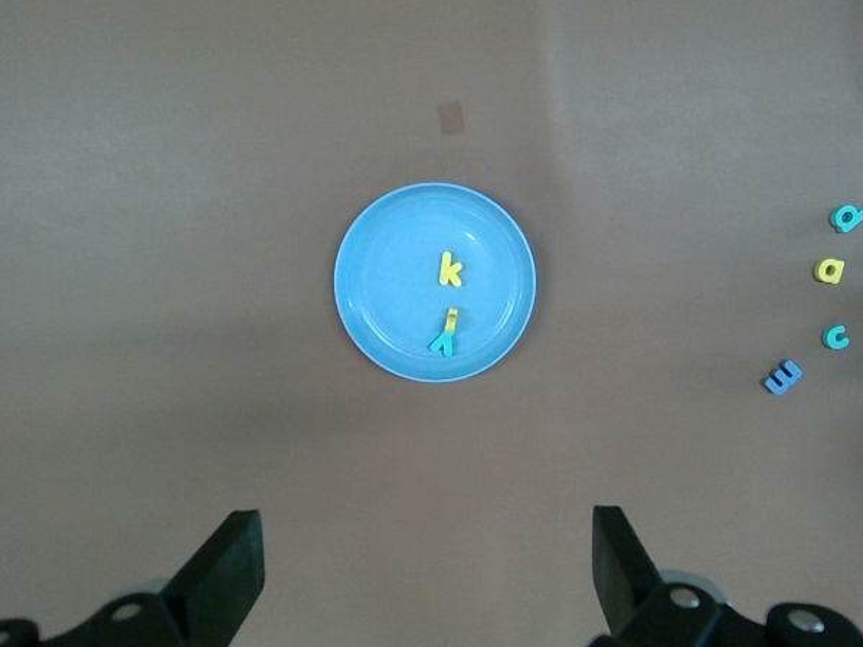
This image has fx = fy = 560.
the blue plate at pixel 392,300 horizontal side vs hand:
left
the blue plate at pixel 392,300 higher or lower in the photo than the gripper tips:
higher
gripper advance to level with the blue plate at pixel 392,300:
41.0 centimetres
